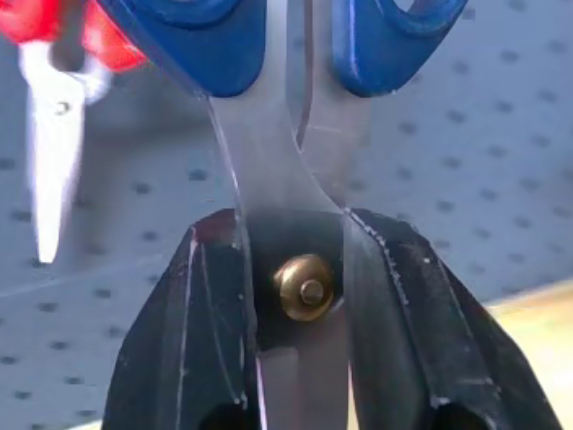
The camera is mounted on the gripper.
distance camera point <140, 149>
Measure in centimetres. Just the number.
25.1
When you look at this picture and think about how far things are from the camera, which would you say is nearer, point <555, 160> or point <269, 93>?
point <269, 93>
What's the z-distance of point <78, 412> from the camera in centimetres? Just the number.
32.4
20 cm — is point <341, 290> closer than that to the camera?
yes
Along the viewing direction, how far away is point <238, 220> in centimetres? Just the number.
9.5
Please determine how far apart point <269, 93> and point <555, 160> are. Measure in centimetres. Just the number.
27.7
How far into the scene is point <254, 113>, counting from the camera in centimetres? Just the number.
9.1
